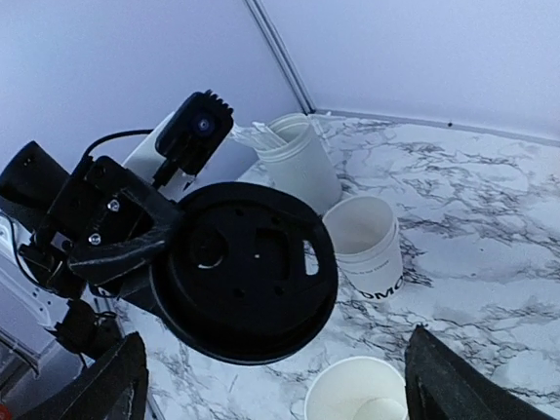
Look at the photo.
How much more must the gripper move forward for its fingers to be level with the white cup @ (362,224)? 24.5 centimeters
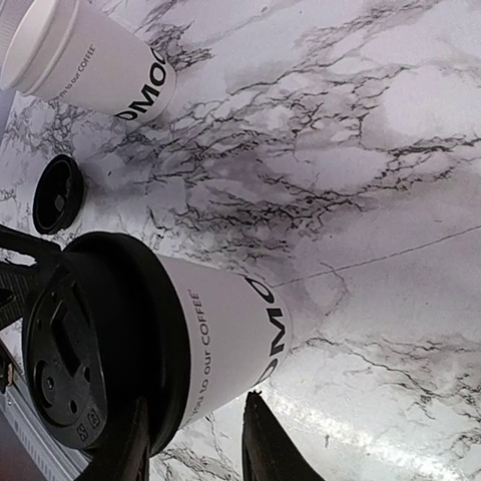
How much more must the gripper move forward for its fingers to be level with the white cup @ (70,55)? 16.5 centimeters
